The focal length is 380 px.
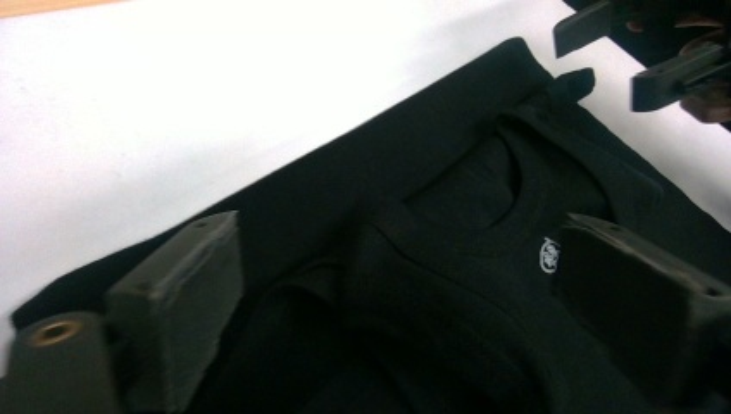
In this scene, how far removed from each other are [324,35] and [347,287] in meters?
0.176

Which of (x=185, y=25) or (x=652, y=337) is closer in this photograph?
(x=652, y=337)

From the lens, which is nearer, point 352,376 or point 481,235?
point 352,376

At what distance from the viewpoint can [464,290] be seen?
6.92 inches

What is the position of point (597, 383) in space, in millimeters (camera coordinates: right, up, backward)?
(110, -84, -176)

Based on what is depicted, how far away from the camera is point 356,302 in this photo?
5.92 inches

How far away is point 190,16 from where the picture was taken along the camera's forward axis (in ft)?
0.690

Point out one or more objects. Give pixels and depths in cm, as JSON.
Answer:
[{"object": "round neckline", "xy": [507, 195], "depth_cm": 22.3}]

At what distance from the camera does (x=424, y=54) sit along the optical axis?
28.2cm

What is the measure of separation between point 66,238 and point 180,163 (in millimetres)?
50

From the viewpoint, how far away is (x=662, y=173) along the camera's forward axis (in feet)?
1.066

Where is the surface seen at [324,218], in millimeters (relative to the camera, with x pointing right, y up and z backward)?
(-18, -5, -169)

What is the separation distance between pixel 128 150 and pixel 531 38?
14.75 inches

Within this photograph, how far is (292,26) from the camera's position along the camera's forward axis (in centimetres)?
24.0

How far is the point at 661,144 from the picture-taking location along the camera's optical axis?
1.168 feet

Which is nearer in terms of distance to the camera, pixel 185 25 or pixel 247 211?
pixel 247 211

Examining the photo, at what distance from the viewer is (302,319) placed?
0.140 meters

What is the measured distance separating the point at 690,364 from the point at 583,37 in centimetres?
27.9
